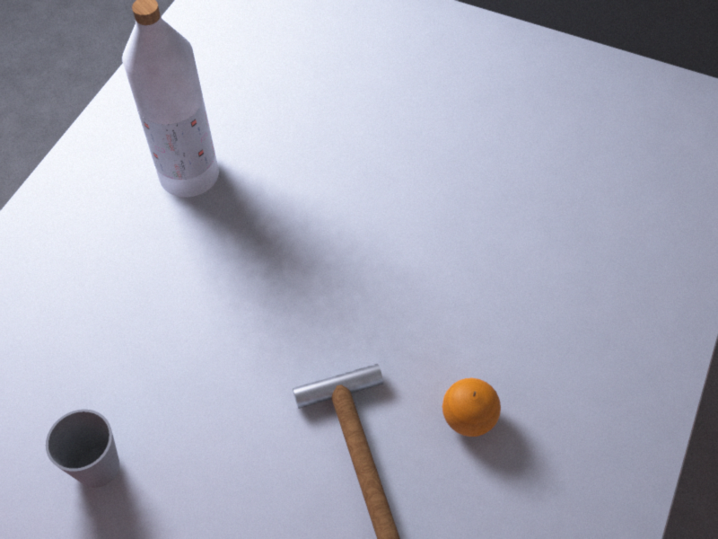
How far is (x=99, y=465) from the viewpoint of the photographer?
1.002 metres

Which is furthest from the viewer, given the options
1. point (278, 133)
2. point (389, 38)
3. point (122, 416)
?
point (389, 38)

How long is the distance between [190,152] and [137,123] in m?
0.197

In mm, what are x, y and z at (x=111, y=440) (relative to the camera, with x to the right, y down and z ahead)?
(-276, 191, 1007)

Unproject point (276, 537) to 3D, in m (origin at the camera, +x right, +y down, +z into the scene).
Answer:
(-0.094, 0.307, 1.031)

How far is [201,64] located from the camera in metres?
1.440

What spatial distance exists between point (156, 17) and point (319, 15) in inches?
19.15

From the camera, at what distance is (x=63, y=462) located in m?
1.031

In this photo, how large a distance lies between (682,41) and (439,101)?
15.19 inches

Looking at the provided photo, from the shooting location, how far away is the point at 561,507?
3.438 ft

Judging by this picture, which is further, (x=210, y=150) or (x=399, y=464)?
(x=210, y=150)

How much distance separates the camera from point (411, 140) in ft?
4.431

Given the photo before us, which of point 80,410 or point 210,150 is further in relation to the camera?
point 210,150

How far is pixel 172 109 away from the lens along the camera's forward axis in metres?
1.145

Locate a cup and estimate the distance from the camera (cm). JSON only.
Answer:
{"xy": [83, 447], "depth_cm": 107.5}

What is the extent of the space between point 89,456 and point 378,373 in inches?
14.25

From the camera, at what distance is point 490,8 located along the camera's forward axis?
1498mm

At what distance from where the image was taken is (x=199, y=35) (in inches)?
58.08
